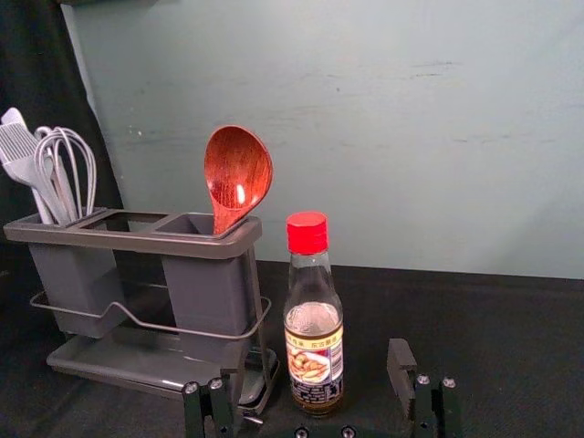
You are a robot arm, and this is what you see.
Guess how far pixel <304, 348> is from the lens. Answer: It's 27.6 cm away.
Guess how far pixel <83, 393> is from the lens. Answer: It's 34.3 cm away.
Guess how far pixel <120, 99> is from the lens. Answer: It's 87.4 cm away.
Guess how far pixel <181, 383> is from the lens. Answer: It's 32.7 cm away.
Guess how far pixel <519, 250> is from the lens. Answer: It's 76.9 cm away.
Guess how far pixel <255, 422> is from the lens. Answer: It's 30.1 cm away.
